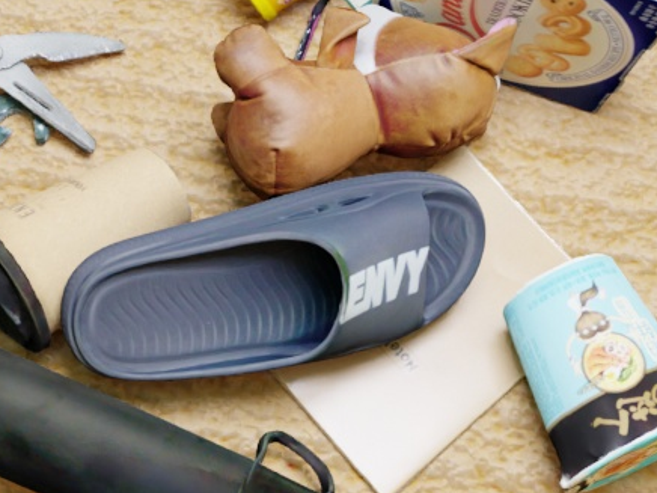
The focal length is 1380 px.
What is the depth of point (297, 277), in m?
0.78
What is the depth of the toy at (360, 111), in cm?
90.2
